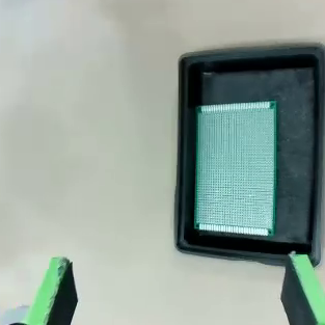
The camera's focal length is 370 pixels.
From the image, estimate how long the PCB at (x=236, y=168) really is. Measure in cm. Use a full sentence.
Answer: The actual length of the PCB at (x=236, y=168) is close to 12.3 cm.
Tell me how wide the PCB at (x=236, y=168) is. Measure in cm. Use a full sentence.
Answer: The breadth of the PCB at (x=236, y=168) is about 7.7 cm.
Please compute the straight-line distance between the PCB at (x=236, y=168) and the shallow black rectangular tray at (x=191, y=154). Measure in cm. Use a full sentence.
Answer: The segment joining the PCB at (x=236, y=168) and the shallow black rectangular tray at (x=191, y=154) has a length of 4.5 cm.
